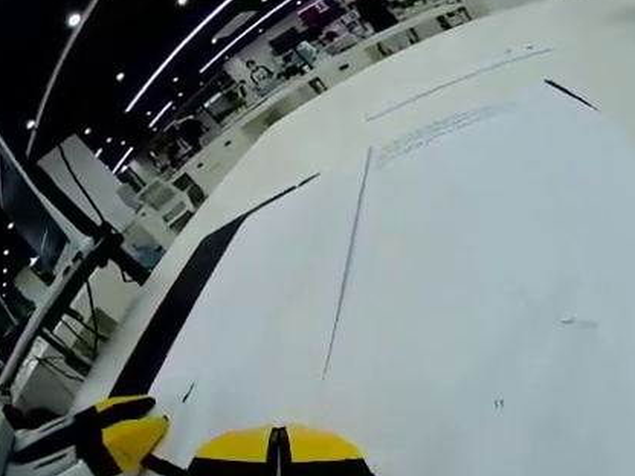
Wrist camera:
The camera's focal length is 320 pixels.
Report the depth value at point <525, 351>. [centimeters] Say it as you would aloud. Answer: Eight centimetres
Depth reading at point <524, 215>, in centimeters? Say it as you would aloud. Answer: Thirteen centimetres
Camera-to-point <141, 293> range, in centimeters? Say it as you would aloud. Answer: Fifty centimetres
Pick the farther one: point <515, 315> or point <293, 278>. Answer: Point <293, 278>
